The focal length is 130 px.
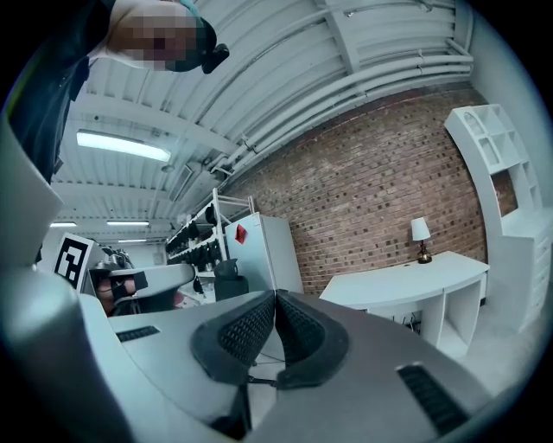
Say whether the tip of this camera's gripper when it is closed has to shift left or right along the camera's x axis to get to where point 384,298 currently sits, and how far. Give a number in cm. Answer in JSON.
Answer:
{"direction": "right", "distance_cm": 65.7}

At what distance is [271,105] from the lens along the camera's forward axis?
1.379 metres

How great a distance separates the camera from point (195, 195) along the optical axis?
2.504 metres

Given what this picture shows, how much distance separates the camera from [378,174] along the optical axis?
1.080 metres

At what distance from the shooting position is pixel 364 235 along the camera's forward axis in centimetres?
116.0

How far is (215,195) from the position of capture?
1.427 metres

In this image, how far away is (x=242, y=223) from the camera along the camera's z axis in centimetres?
121.0

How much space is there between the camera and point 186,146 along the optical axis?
1628 millimetres

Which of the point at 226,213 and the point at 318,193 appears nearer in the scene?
the point at 318,193

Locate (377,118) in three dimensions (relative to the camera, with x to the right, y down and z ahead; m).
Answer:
(1.136, -1.192, 1.033)

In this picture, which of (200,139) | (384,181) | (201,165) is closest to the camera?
(384,181)

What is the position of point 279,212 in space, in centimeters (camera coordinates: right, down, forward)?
(2.6, -13.4, 172.6)

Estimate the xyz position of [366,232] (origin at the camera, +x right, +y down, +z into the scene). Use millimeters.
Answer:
(883, 97, 1147)

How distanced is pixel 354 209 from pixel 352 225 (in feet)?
0.526

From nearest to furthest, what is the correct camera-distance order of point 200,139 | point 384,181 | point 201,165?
point 384,181
point 200,139
point 201,165

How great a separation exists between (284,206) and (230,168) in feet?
3.713

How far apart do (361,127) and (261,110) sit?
1.281 meters

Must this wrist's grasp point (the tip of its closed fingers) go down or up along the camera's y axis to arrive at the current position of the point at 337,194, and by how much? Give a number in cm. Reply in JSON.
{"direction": "up", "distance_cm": 35.8}

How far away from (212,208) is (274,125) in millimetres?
1192

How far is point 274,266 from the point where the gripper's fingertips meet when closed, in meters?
1.044

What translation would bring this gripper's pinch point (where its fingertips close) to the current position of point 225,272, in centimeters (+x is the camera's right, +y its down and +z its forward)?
(-43.2, 36.2, 90.7)

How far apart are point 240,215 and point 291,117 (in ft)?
5.167

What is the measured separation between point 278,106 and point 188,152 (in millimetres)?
1566

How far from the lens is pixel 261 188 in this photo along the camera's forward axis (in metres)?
1.920

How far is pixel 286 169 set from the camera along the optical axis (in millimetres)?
1687

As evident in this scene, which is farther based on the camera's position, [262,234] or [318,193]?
[318,193]
